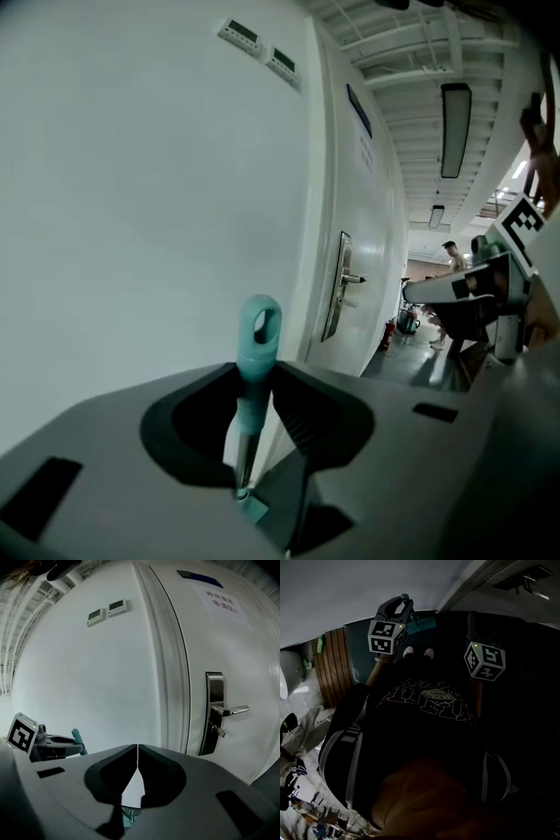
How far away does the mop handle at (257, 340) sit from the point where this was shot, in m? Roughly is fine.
0.09 m.
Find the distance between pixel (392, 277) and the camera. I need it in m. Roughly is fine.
1.69 m.
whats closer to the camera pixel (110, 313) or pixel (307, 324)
Going with pixel (110, 313).
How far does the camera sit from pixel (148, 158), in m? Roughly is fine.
I'd say 0.12 m.
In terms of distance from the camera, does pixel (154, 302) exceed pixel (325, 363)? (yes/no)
No
